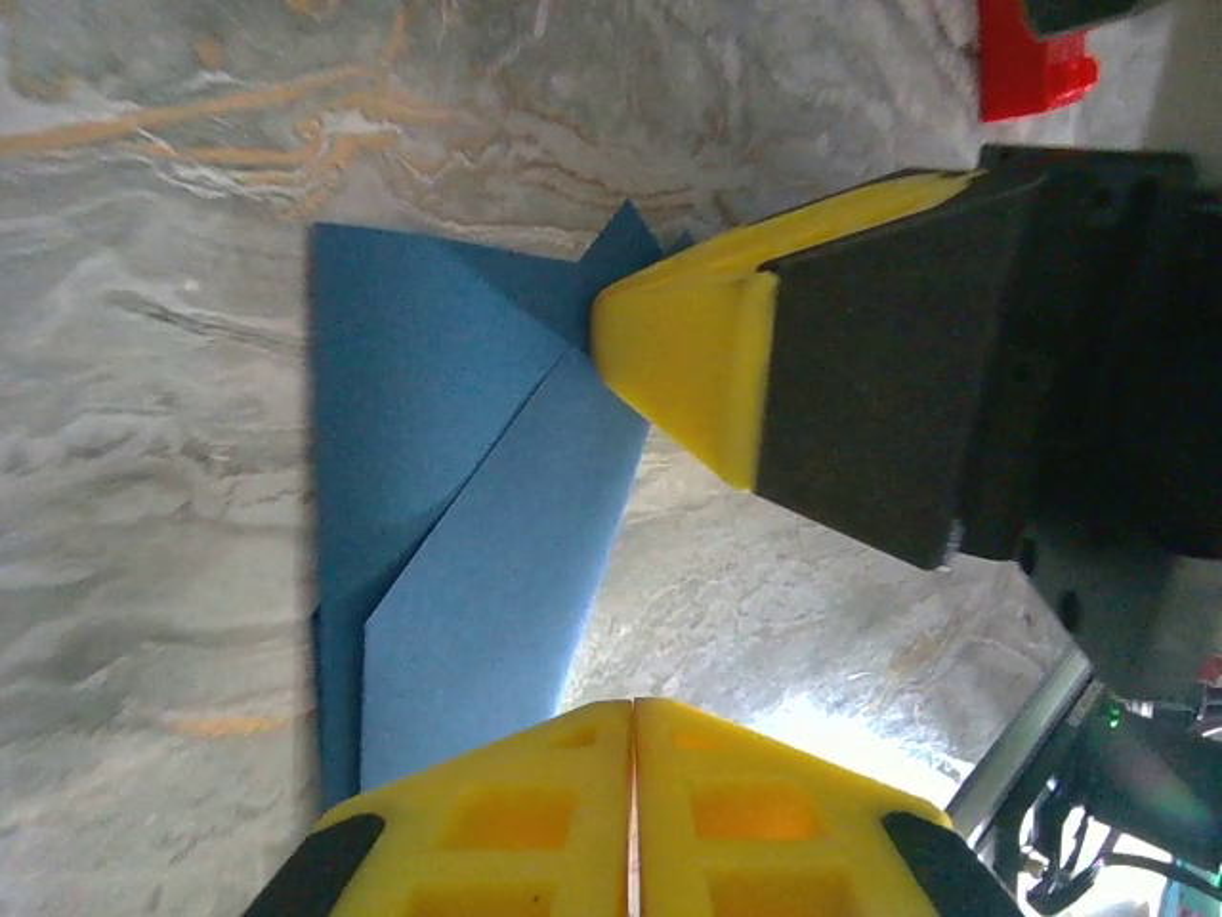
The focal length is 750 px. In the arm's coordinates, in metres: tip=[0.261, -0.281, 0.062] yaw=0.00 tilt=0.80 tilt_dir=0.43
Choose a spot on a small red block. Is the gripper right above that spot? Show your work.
Small red block: at (1035, 58)
Where the gripper would land: (446, 639)
Error right in the picture ≈ 0.184 m
Error up in the picture ≈ 0.132 m
Picture right, in the arm's axes = (cos(yaw), sin(yaw)) = (cos(0.00), sin(0.00)) = (1.000, 0.000)
Picture up, in the arm's axes = (-sin(yaw), cos(yaw)) = (0.000, 1.000)
Move = error right × picture right + error up × picture up = 0.184 × (1.000, 0.000) + 0.132 × (0.000, 1.000) = (0.184, 0.132) m
New position = tip + move = (0.261, -0.281) + (0.184, 0.132) = (0.445, -0.149) m
Length of the move = √(0.184² + 0.132²) = 0.226 m
Lined up (within 0.02 m)? 0.226 ≥ 0.02, so no
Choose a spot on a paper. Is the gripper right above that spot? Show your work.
Paper: at (461, 535)
Where the gripper would land: (446, 639)
Error right in the picture ≈ 0.003 m
Error up in the picture ≈ 0.017 m
Picture right, in the arm's axes = (cos(yaw), sin(yaw)) = (cos(0.00), sin(0.00)) = (1.000, 0.000)
Picture up, in the arm's axes = (-sin(yaw), cos(yaw)) = (0.000, 1.000)
Move = error right × picture right + error up × picture up = 0.003 × (1.000, 0.000) + 0.017 × (0.000, 1.000) = (0.003, 0.017) m
New position = tip + move = (0.261, -0.281) + (0.003, 0.017) = (0.264, -0.264) m
Length of the move = √(0.003² + 0.017²) = 0.017 m
Lined up (within 0.02 m)? 0.017 < 0.02, so yes
